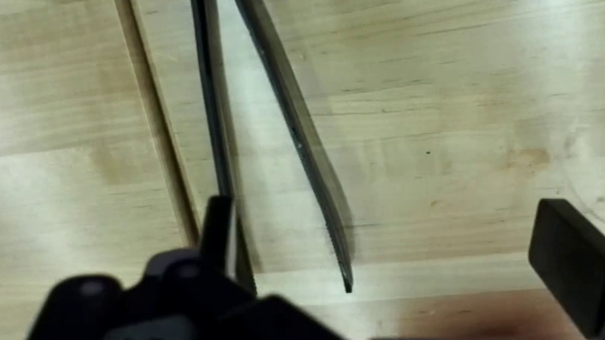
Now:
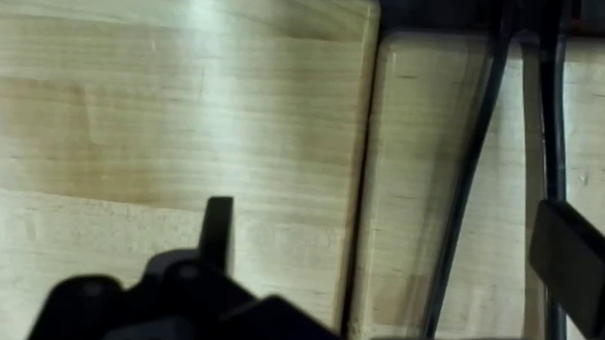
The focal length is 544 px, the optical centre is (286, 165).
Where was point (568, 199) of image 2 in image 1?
[297, 74]
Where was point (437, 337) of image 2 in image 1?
[249, 201]
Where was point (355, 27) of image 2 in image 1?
out of view
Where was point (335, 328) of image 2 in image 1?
[178, 213]
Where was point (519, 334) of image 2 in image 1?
[304, 185]
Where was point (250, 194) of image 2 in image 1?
[81, 128]
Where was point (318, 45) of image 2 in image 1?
[82, 6]
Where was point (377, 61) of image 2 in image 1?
[131, 6]
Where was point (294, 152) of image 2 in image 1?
[98, 89]
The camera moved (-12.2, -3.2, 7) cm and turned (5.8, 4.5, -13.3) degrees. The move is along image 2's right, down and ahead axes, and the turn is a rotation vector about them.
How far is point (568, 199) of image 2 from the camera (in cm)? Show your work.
Match in image 1: (297, 74)
Lens distortion: small
Without the rotation = (297, 74) rotated by (-5.8, -4.5, 13.3) degrees = (269, 129)
Shift in x = 269 - 568 = -299 px
Pixels from centre = 269 - 286 = -17 px
Depth = (focal length · move right - pixels from centre · move ahead) / shift = (544 · (-12.2) - (-17) · 7) / (-299) = (-6636.8 - (-119)) / (-299) = -6517.8 / (-299) = 21.8 cm
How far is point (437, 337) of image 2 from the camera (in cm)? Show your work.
Match in image 1: (249, 201)
Lens distortion: small
Without the rotation = (249, 201) rotated by (-5.8, -4.5, 13.3) degrees = (192, 242)
Shift in x = 192 - 437 = -245 px
Pixels from centre = 192 - 286 = -94 px
Depth = (focal length · move right - pixels from centre · move ahead) / shift = (544 · (-12.2) - (-94) · 7) / (-245) = (-6636.8 - (-658)) / (-245) = -5978.8 / (-245) = 24.4 cm
